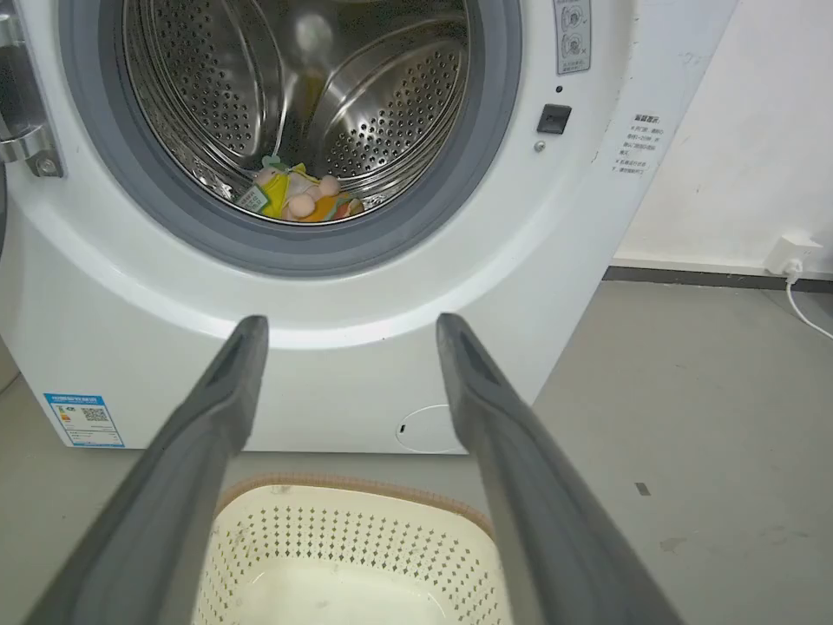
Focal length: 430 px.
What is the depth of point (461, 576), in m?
0.441
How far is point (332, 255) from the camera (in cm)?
41.5
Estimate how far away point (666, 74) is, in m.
0.304
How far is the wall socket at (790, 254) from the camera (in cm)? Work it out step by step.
Real size ≈ 11.8 cm
Edges: (774, 274), (807, 235)
Size in the image = √((807 − 774)² + (274 − 235)²) = 51 px
Distance from the camera = focal length × real size / size in the image = 430 × 11.8 / 51 = 99.5 cm
